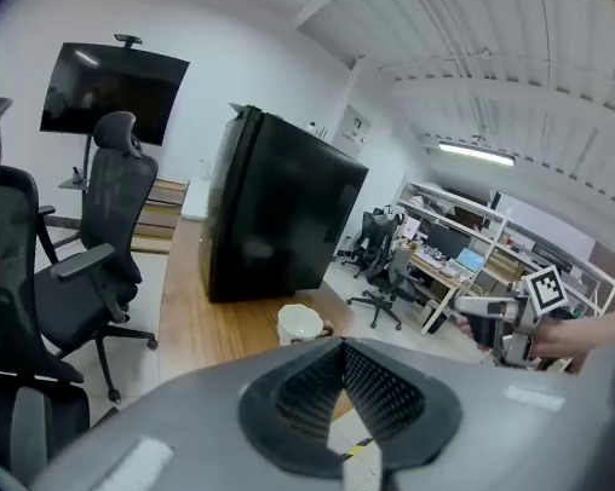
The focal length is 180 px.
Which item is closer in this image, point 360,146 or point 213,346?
point 213,346

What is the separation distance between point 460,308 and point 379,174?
2.95 m

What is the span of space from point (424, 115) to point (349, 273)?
2996 mm

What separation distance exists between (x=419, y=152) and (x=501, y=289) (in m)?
3.28

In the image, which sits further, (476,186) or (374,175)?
(476,186)

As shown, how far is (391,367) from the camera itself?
0.07 meters

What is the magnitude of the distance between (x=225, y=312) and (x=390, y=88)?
3.25 meters

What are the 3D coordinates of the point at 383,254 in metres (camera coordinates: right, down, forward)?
(0.758, 0.091, 1.733)

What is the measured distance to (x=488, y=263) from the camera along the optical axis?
6.291 feet

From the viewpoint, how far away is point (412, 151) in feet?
9.76

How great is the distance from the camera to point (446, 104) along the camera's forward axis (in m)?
1.77

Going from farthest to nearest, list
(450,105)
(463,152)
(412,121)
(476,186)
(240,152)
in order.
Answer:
(476,186) > (412,121) > (463,152) > (450,105) > (240,152)

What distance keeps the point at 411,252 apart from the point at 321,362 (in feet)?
5.76

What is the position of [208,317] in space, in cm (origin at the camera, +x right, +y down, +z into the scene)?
(-25.4, 17.9, 42.9)

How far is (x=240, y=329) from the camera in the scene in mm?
431

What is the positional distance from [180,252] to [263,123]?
54.3cm

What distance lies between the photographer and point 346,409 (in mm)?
304

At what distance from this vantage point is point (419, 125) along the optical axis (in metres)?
2.70

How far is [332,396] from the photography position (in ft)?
0.30

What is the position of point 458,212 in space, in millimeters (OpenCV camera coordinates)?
(3844, -904, 3728)

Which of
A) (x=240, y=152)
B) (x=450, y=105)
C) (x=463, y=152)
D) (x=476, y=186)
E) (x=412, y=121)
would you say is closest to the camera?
(x=240, y=152)

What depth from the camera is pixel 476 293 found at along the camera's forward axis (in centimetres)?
200.0

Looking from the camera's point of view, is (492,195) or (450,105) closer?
(450,105)
